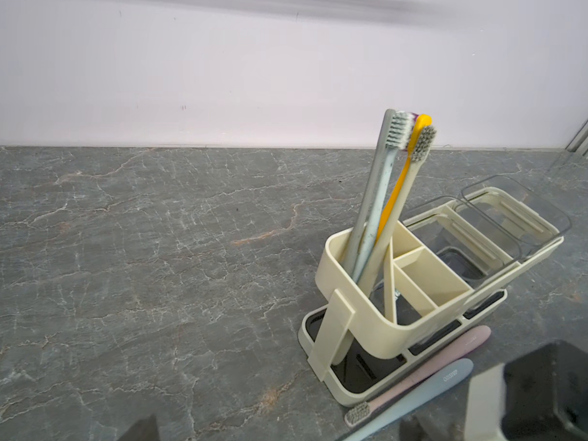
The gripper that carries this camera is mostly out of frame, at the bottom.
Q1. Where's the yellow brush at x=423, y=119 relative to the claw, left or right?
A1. Right

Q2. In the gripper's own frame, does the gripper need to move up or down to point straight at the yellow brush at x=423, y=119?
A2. Up

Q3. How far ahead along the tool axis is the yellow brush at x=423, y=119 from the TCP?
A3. Approx. 16 cm

